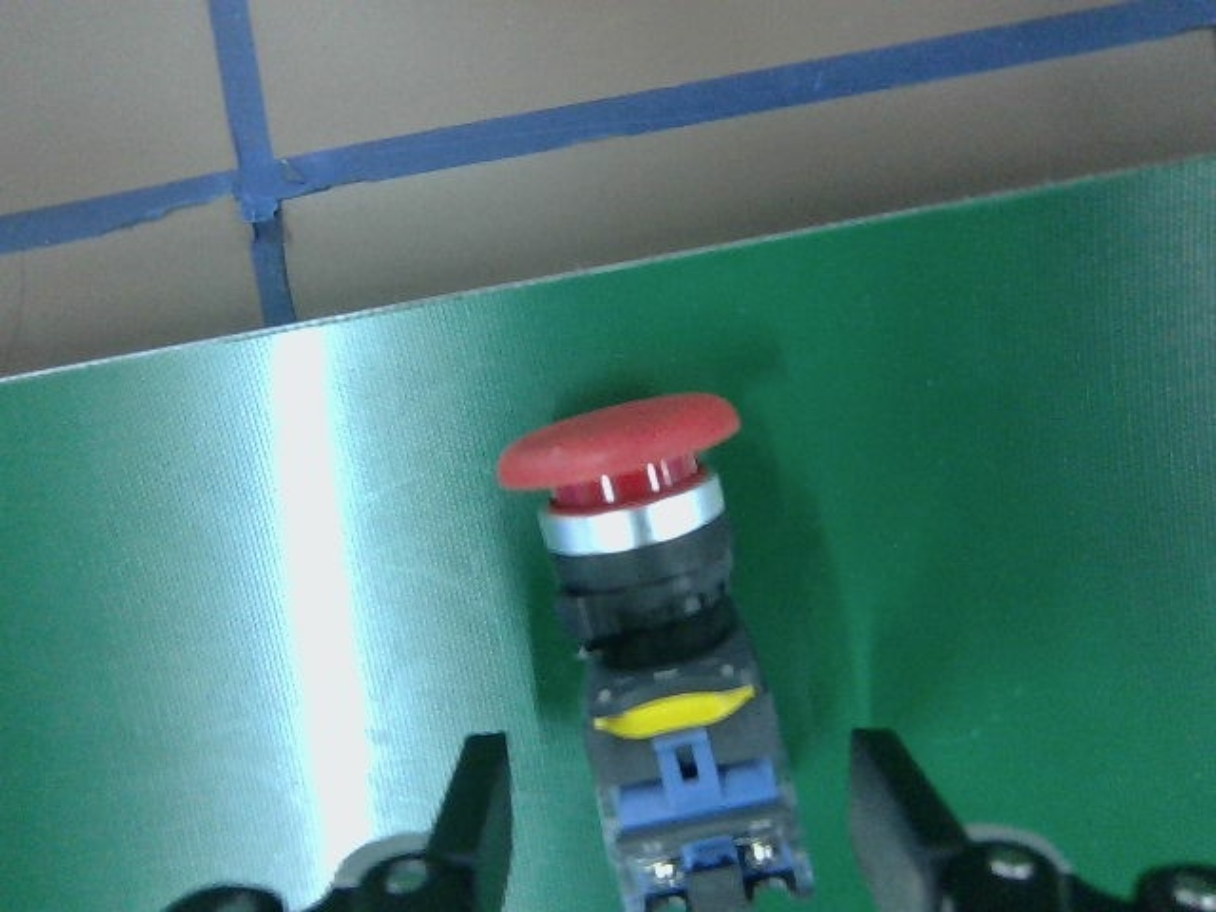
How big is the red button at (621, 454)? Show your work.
Real size ≈ 4.0 cm
Endpoints: (501, 478), (734, 432)
Size in the image = √((734 - 501)² + (478 - 432)²) = 237 px
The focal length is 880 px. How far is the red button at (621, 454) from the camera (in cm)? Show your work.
Distance = focal length × real size / size in the image = 880 × 4.0 / 237 = 14.9 cm
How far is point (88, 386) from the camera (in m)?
0.16
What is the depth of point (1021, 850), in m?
0.11
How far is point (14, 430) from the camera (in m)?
0.16
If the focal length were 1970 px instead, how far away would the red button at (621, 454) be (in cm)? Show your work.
Distance = focal length × real size / size in the image = 1970 × 4.0 / 237 = 33.2 cm
